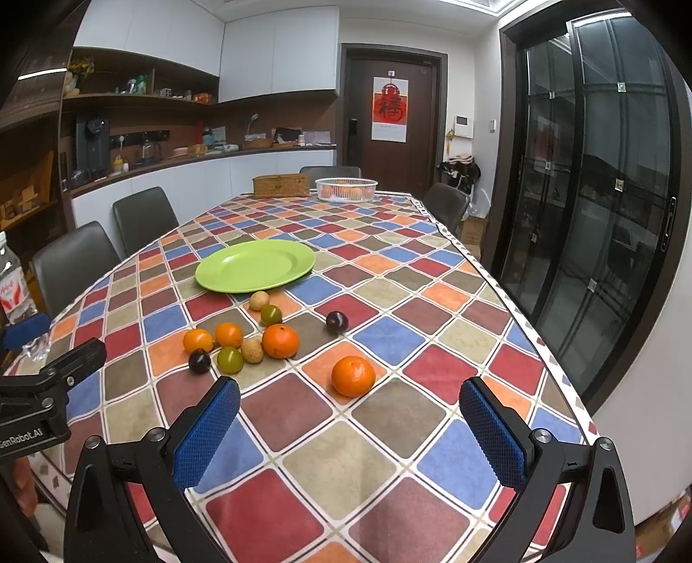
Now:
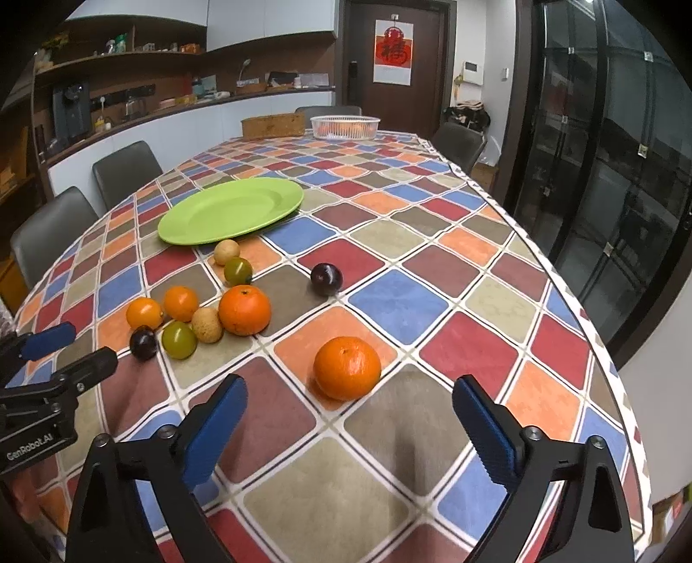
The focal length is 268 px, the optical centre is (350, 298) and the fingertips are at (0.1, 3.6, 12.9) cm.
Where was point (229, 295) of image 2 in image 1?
[270, 330]
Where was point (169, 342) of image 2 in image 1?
[224, 361]
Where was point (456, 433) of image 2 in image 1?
[428, 420]
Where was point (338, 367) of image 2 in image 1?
[347, 372]
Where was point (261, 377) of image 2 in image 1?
[293, 385]
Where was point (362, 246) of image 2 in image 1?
[362, 299]
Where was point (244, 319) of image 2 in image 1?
[282, 346]
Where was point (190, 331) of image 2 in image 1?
[240, 353]
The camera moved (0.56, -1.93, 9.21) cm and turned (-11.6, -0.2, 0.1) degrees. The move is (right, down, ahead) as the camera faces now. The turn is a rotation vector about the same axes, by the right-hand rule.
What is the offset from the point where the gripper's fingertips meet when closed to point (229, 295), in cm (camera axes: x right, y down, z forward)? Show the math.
Same point in image 1: (270, 330)
Lens distortion: too large to triangulate
Depth by eye ≈ 18.1 cm
Right of the camera ≈ -8.8 cm
Down from the camera ≈ -0.2 cm
Offset = (right, down, depth) − fingertips = (-8.8, -0.2, 18.1) − (0.1, 3.6, 12.9) = (-8.9, -3.8, 5.2) cm
Is that point where the fingertips would close? no
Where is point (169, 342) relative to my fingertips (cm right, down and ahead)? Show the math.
Same point in image 1: (224, 361)
Lens distortion: too large to triangulate
Depth by eye ≈ 16.1 cm
Right of the camera ≈ -13.2 cm
Down from the camera ≈ 3.2 cm
Offset = (right, down, depth) − fingertips = (-13.2, 3.2, 16.1) − (0.1, 3.6, 12.9) = (-13.3, -0.4, 3.2) cm
Is that point where the fingertips would close? no
